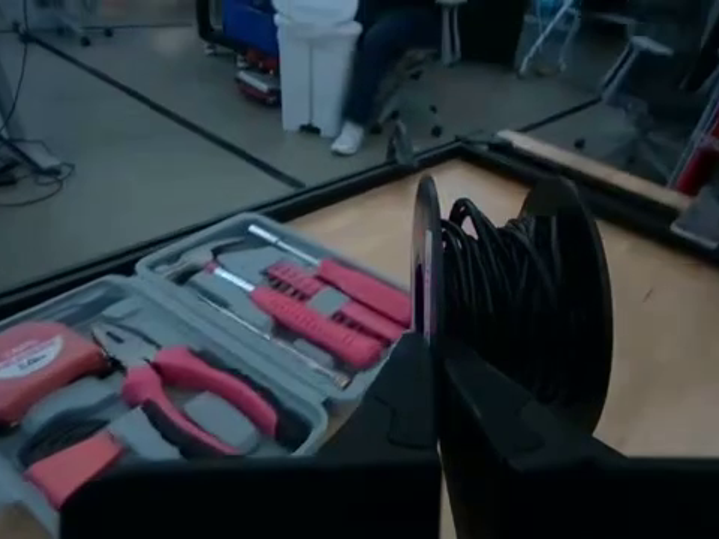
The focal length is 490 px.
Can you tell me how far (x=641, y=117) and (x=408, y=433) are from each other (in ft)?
10.273

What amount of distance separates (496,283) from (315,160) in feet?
8.184

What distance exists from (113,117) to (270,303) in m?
2.878

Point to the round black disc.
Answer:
(510, 309)

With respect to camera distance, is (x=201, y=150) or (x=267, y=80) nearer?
(x=201, y=150)

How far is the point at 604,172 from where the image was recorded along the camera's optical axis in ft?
2.134

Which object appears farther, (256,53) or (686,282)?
(256,53)

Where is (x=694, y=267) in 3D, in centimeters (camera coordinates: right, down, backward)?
(35.2, -0.2, -48.3)

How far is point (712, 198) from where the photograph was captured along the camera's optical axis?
56.0 cm

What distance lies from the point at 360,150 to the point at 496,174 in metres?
2.130

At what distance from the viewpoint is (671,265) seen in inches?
18.99

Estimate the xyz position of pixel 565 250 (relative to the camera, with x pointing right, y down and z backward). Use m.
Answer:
(0.055, -0.005, -0.125)

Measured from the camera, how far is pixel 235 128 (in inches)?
110.64

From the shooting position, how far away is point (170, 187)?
2.173m

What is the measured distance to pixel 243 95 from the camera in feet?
10.888

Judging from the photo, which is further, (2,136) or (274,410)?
(2,136)

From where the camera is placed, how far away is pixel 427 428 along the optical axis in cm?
6.4

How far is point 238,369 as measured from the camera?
0.983ft
